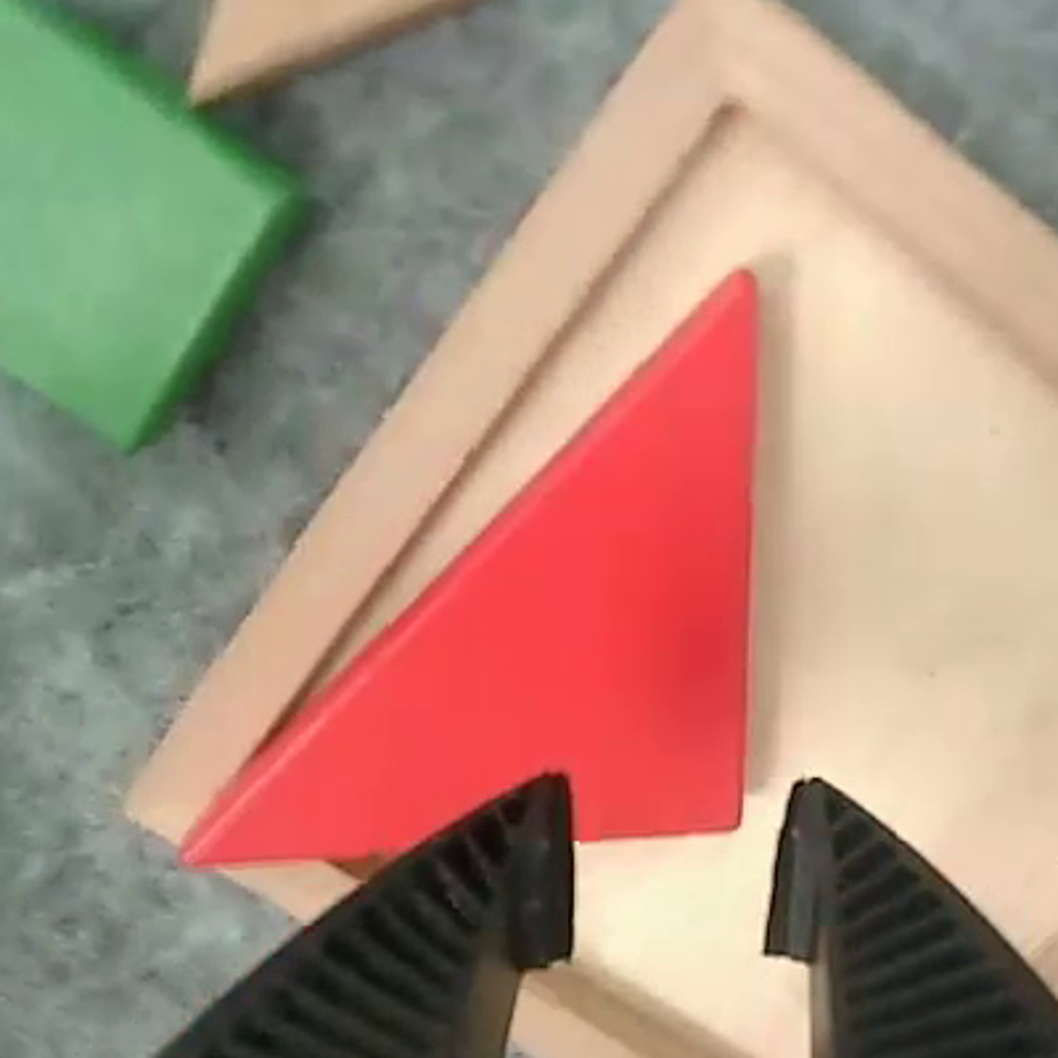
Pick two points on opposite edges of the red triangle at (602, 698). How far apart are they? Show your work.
Real size ≈ 5.2 cm
Edge pixels: (458, 556), (733, 827)
Apparent size = √((733 − 458)² + (827 − 556)²) = 386 px
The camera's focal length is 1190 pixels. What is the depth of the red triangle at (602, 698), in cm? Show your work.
Distance from the camera = focal length × real size ÷ apparent size = 1190 × 5.2 ÷ 386 = 16.0 cm
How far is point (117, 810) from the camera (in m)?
0.164
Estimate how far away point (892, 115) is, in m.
0.129
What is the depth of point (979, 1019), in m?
0.094
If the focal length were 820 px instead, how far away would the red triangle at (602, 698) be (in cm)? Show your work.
Distance from the camera = focal length × real size ÷ apparent size = 820 × 5.2 ÷ 386 = 11.0 cm
